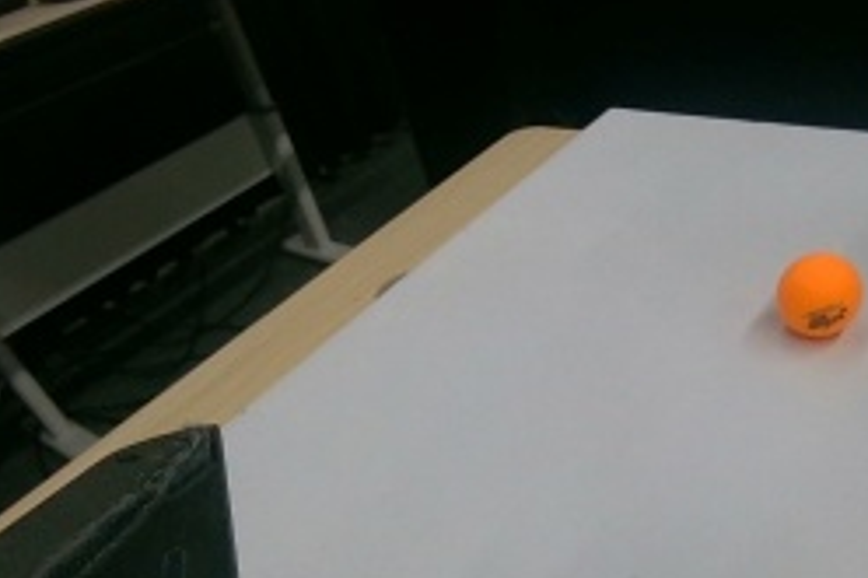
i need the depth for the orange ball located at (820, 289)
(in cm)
35.0 centimeters
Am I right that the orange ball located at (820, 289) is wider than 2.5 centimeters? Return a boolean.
true
